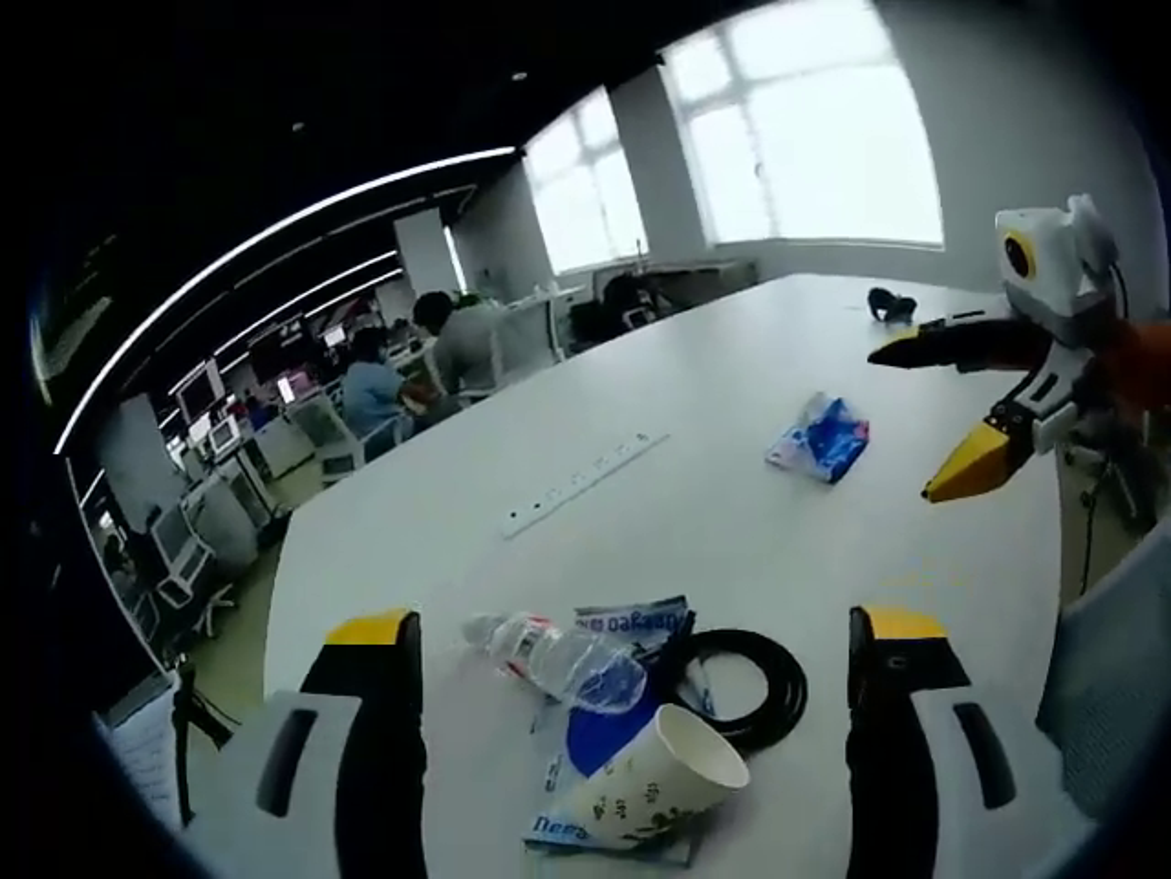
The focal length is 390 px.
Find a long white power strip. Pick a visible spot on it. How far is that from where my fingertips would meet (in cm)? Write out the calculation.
Where the fingertips would meet: pixel (616, 601), depth ≈ 12.4 cm
Long white power strip: pixel (522, 517), depth ≈ 49.4 cm
Forward = object depth - fingertip depth = 49.4 - 12.4 = 37.0 cm
Right of the fingertips ≈ -13.1 cm
Down from the fingertips ≈ 3.6 cm
Total distance = sqrt(forward^2 + right^2 + down^2) = sqrt(37.0^2 + (-13.1)^2 + 3.6^2) = 39.4 cm
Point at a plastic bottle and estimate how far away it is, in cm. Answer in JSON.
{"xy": [579, 667], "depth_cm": 23.6}
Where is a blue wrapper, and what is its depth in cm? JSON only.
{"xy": [827, 438], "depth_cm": 45.2}
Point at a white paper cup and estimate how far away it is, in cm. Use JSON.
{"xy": [677, 768], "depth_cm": 13.1}
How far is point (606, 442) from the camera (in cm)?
61.8
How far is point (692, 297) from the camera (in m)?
2.530
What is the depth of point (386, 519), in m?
0.577
